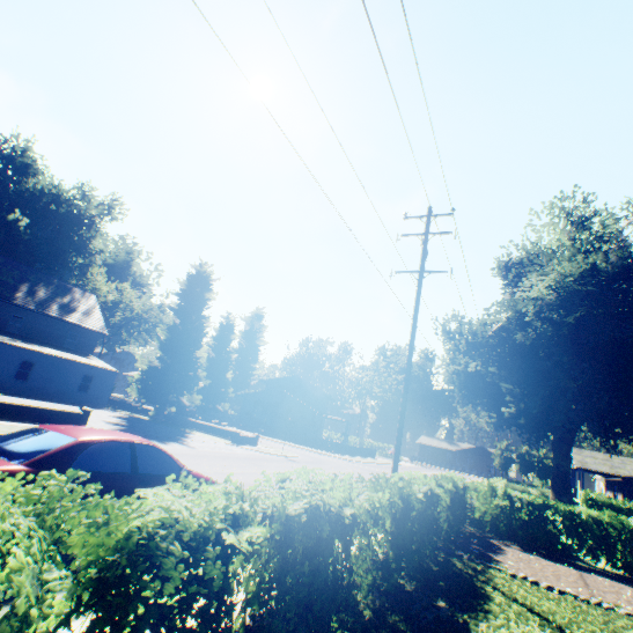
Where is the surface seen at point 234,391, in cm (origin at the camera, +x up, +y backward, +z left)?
(-1613, -8019, 1776)

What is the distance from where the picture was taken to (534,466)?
59176 mm

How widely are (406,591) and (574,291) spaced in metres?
23.8

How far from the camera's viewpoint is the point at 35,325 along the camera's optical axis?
109 feet

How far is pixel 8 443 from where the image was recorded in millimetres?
5355

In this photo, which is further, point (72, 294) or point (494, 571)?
point (72, 294)

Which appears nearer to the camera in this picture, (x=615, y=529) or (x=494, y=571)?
(x=494, y=571)

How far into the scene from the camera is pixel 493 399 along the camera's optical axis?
31451mm

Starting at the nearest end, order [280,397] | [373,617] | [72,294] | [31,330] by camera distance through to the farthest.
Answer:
[373,617]
[31,330]
[72,294]
[280,397]

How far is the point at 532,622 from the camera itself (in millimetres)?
6932

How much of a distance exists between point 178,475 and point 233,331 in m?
50.2

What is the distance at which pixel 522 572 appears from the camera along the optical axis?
10503 mm

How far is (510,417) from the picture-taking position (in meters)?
29.5

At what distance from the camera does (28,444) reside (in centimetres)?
533

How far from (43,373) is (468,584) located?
3313 centimetres

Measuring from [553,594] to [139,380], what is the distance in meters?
32.8

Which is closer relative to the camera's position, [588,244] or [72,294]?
[588,244]

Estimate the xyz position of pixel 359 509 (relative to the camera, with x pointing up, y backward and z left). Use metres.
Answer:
(-2.44, -4.79, -0.54)

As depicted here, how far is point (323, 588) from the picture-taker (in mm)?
4180

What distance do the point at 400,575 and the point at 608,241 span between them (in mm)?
27109

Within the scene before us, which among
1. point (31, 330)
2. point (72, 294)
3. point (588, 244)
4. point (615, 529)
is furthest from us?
point (72, 294)

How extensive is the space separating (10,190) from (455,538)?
58931mm

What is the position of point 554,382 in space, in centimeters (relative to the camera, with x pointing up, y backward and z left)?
(-431, -2470, -1565)
